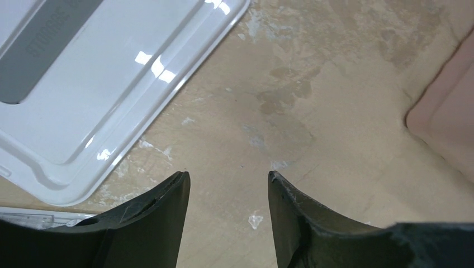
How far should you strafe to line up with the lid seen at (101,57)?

Left by 12.0 centimeters.

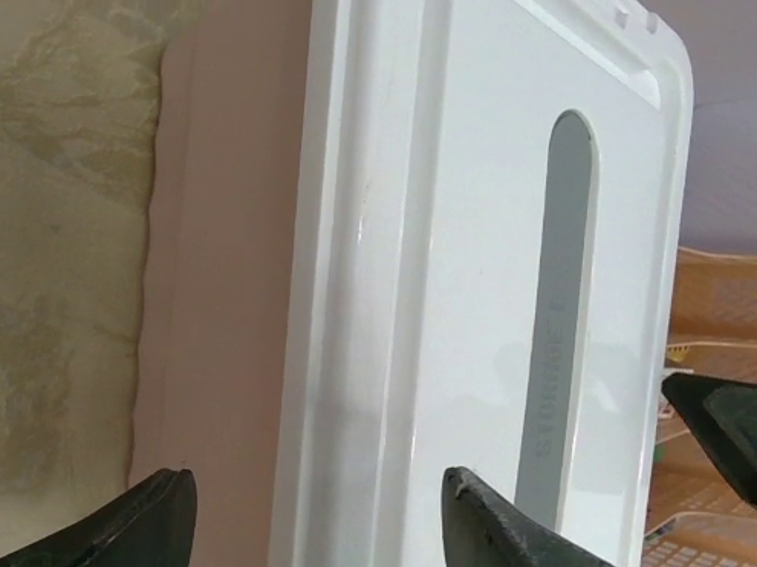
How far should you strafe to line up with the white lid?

Right by 3.5 centimeters.

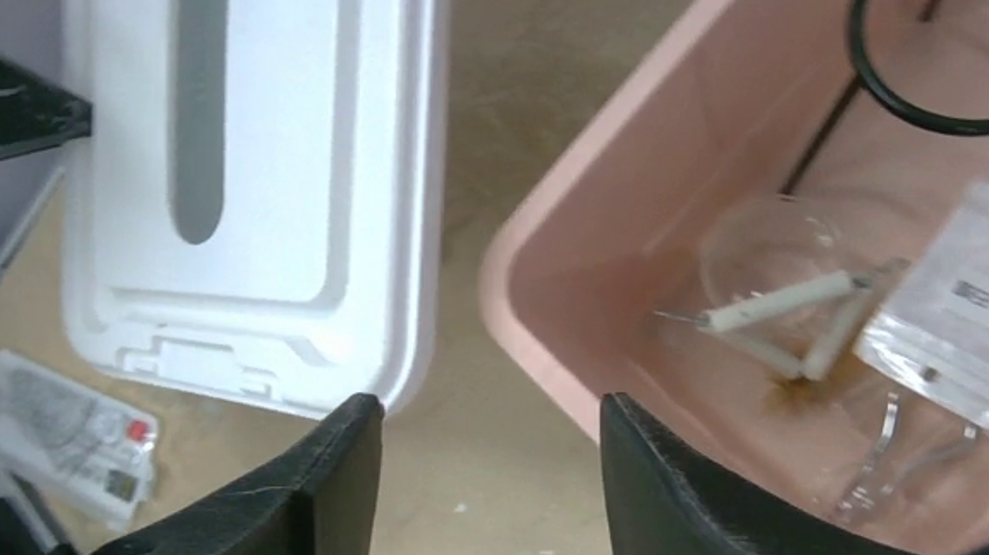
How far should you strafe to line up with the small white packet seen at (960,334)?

Right by 18.4 centimeters.

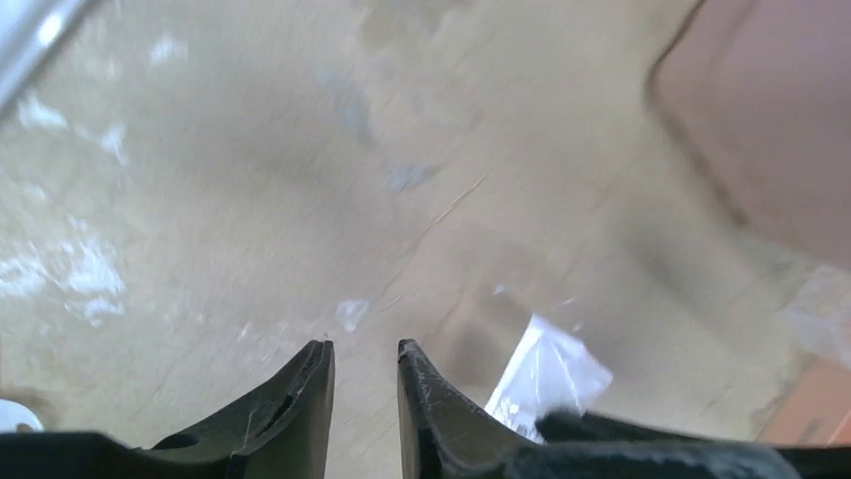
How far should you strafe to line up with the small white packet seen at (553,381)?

Right by 7.9 centimeters.

